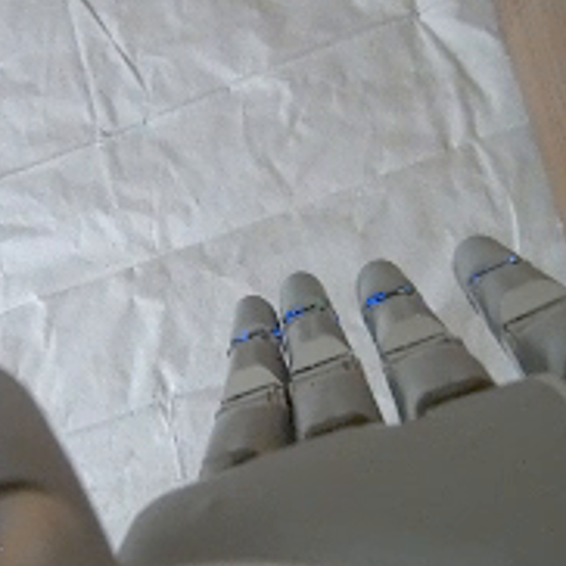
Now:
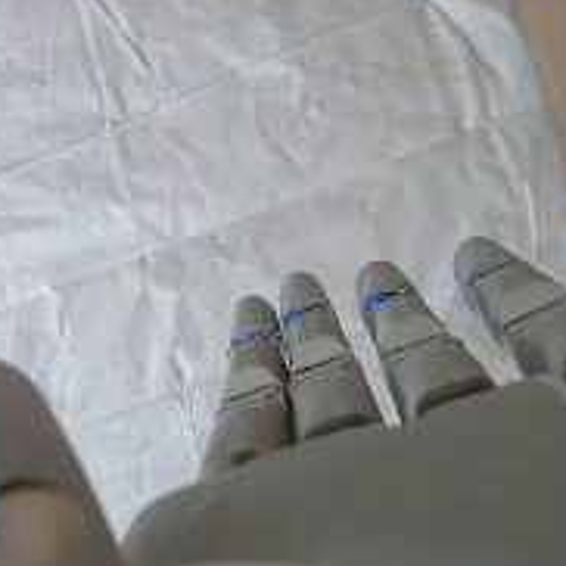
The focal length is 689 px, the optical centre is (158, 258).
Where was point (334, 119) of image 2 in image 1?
[322, 135]
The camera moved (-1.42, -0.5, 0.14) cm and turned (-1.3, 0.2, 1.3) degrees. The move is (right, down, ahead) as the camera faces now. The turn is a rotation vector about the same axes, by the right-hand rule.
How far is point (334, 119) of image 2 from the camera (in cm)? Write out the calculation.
Match in image 1: (322, 135)
Lens distortion: small, but non-square pixels can throw off triangulation
Estimated depth ~ 58.9 cm
